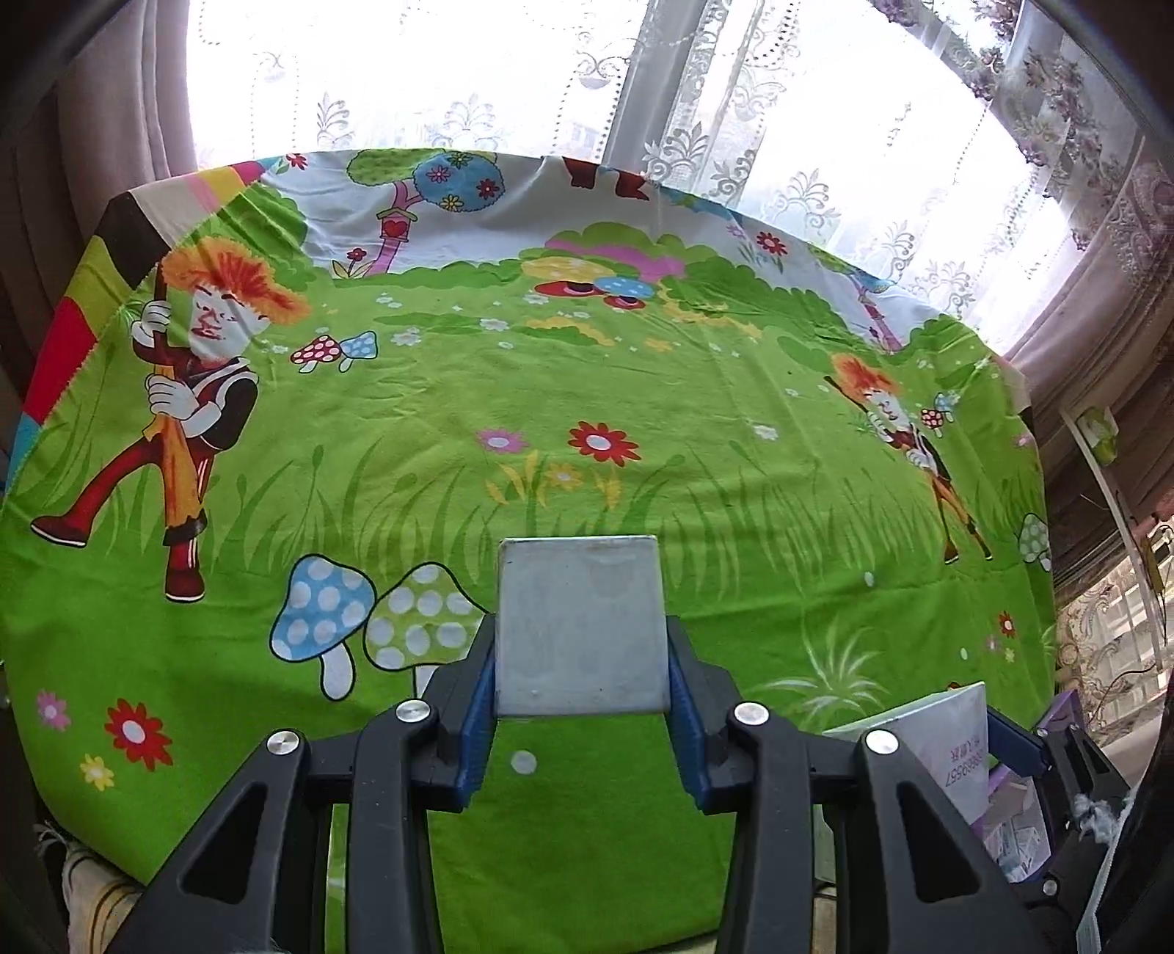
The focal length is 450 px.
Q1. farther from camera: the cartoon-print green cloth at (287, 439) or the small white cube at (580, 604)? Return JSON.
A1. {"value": "cartoon-print green cloth"}

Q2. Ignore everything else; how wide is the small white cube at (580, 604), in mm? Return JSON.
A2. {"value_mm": 39}

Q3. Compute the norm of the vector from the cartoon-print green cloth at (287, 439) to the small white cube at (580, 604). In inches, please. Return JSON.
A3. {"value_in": 8.0}

